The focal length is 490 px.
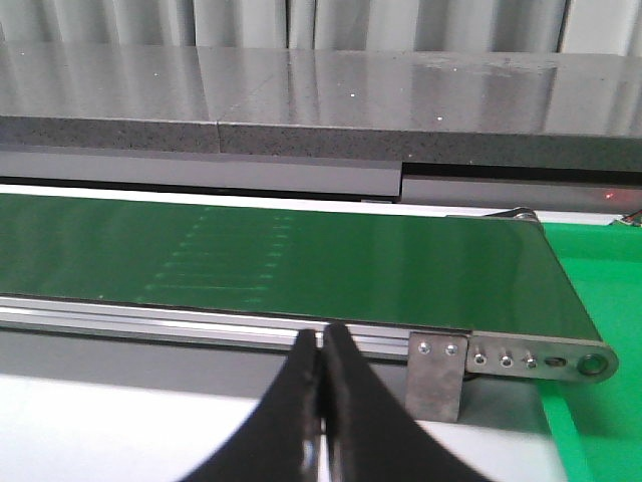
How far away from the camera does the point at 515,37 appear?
104.2cm

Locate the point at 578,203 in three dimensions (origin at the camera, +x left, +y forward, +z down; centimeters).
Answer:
(-29.6, 57.9, -3.2)

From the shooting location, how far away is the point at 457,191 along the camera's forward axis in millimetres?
595

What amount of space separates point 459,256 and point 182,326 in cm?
20.1

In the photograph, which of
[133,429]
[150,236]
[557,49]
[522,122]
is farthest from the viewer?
[557,49]

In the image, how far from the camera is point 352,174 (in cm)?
60.3

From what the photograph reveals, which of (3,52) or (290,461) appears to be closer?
(290,461)

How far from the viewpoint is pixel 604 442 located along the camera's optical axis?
299 millimetres

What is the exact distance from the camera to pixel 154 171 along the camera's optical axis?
2.110 ft

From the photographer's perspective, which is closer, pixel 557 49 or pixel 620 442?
pixel 620 442

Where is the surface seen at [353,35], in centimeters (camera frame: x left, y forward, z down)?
(-6.2, 107.1, -42.2)

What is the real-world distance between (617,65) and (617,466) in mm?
847

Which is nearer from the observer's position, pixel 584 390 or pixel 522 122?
pixel 584 390

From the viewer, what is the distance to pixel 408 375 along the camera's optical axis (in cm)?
30.2

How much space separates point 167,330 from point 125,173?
1.296 ft

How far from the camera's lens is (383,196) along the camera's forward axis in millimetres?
614

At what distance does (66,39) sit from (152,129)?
0.807m

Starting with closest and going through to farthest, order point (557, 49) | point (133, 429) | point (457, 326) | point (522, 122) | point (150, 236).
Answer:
point (457, 326)
point (133, 429)
point (150, 236)
point (522, 122)
point (557, 49)

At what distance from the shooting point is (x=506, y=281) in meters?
0.332

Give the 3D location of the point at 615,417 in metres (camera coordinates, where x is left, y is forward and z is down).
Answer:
(-0.185, 0.315, 0.119)

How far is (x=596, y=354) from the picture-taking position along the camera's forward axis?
0.278 meters

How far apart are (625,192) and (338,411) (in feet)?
1.951

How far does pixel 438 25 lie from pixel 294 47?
31.9cm
